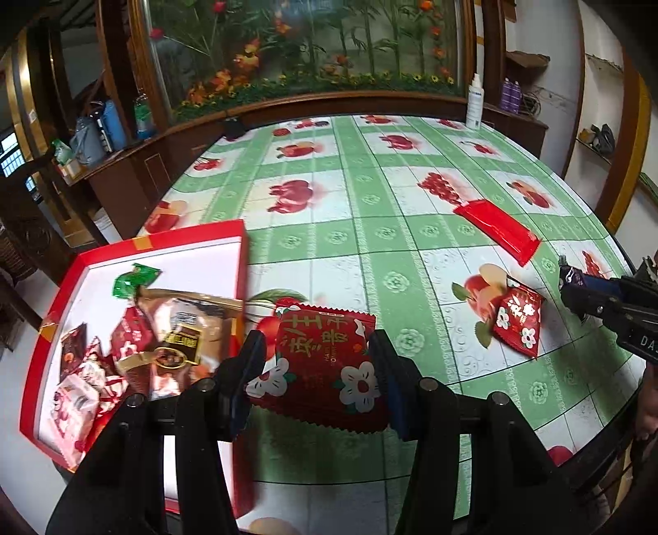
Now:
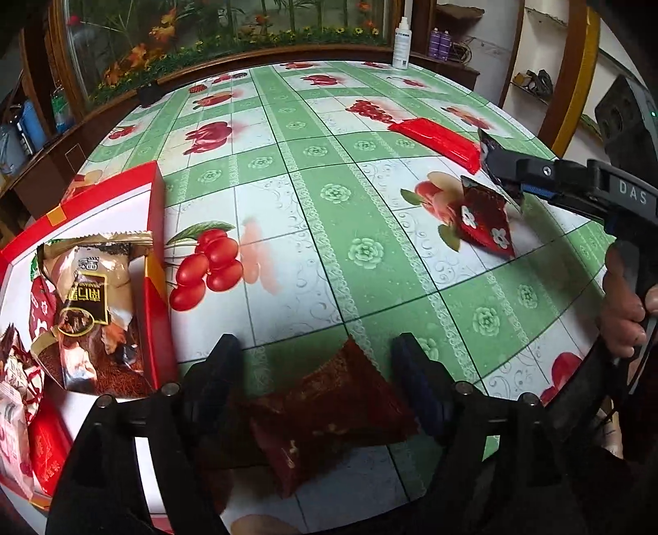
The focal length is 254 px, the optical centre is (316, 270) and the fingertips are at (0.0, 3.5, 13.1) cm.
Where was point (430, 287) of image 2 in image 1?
[454, 378]
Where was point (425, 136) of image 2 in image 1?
[485, 223]
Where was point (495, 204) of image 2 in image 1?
[531, 305]
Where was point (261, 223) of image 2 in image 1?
[330, 301]
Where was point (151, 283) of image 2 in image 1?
[236, 340]
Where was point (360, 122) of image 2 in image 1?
[429, 201]
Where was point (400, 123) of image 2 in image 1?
[465, 205]
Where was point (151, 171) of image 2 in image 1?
[239, 229]
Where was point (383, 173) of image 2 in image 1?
[440, 263]
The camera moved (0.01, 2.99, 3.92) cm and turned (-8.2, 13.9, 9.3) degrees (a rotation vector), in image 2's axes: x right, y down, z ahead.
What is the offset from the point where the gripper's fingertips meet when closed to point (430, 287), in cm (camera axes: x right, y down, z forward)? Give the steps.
Match in image 1: (454, 378)
Lens distortion: too large to triangulate
Depth by eye ≈ 14.0 cm
Right of the camera ≈ 6.8 cm
Down from the camera ≈ 1.0 cm
Offset = (right, down, depth) - fingertips = (6.8, 1.0, 14.0) - (0.0, 3.5, 13.1) = (6.8, -2.5, 0.9) cm
Between the fingers? no
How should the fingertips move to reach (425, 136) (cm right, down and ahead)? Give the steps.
Match in image 1: (485, 223)
Lens distortion: too large to triangulate
Depth by eye ≈ 23.2 cm
Right of the camera ≈ 11.9 cm
Down from the camera ≈ -14.7 cm
Offset = (right, down, depth) - fingertips = (11.9, -14.7, 23.2) - (0.0, 3.5, 13.1) = (11.9, -18.2, 10.1) cm
Between the fingers? no
